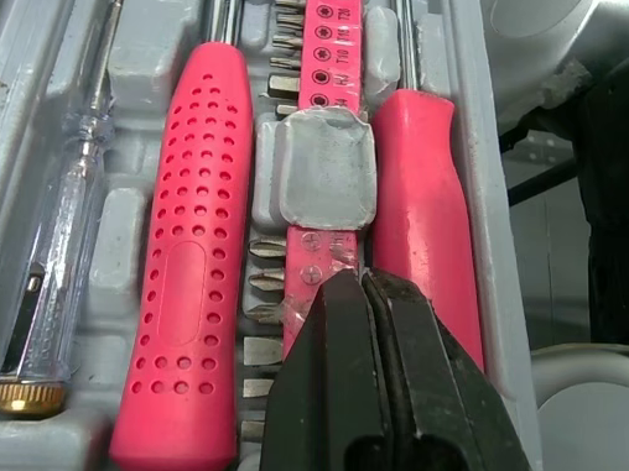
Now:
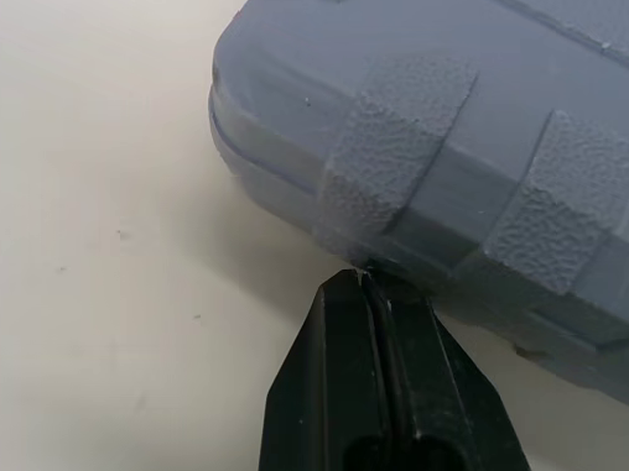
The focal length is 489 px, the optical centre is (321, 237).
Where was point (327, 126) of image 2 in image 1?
out of view
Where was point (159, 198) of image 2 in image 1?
out of view
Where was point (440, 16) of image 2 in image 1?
out of view
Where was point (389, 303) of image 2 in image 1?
on the gripper
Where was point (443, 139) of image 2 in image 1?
out of view
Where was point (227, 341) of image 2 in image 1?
out of view
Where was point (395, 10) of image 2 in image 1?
out of view
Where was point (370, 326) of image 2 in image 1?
on the gripper
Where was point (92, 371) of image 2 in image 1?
out of view
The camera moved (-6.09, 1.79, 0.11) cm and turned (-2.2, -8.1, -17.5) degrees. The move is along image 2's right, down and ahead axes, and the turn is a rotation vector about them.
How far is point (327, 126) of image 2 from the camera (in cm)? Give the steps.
Same point in image 1: out of view, so can't triangulate
Depth ≈ 6.4 cm
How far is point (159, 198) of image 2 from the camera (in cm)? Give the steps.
Same point in image 1: out of view, so can't triangulate
Depth ≈ 10.5 cm
